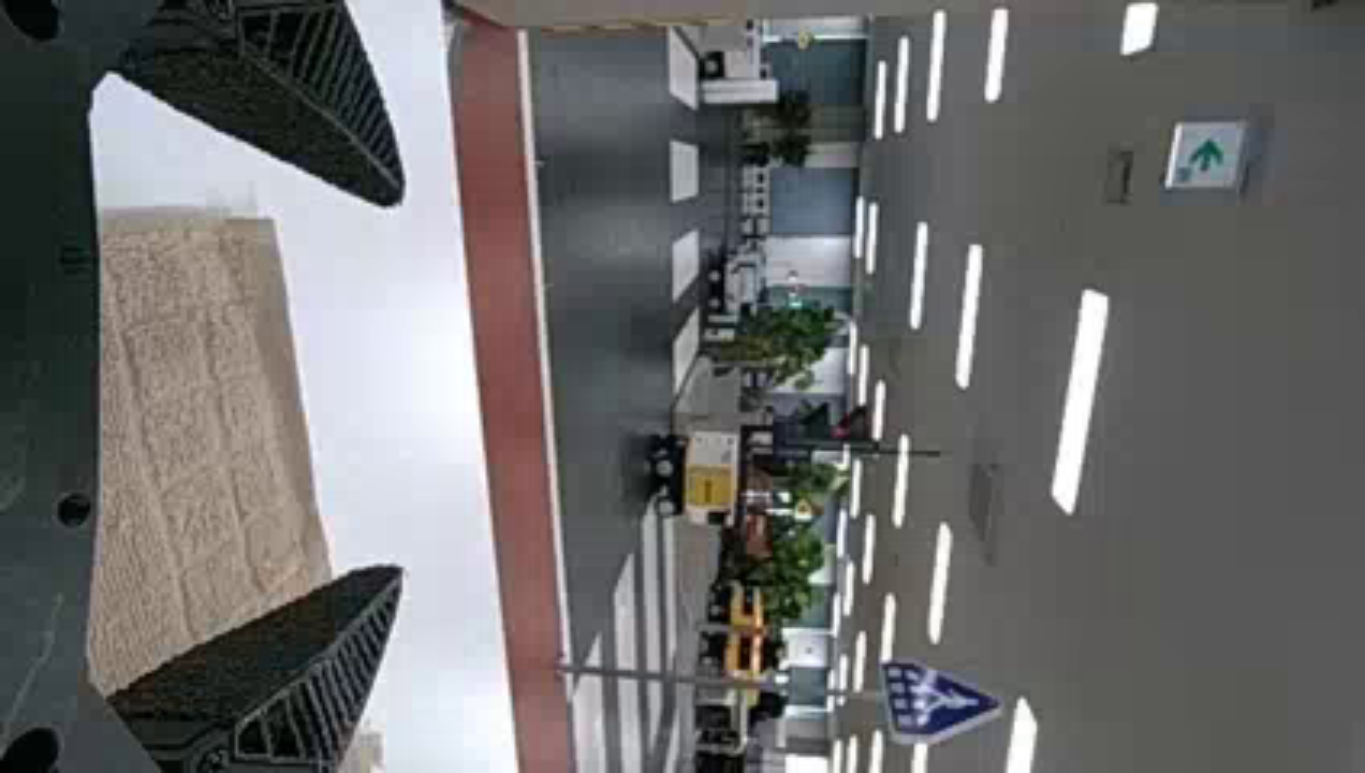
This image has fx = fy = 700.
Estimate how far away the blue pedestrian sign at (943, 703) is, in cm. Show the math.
Real size ≈ 49.6 cm
Edge pixels: (886, 703), (999, 703)
Size in pixels = 999 - 886 = 113 px
Depth = focal length · real size / size in pixels = 700 · 49.6 / 113 = 307.3 cm
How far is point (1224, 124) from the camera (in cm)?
245.4
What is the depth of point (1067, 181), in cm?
416.1
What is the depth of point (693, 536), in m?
7.99
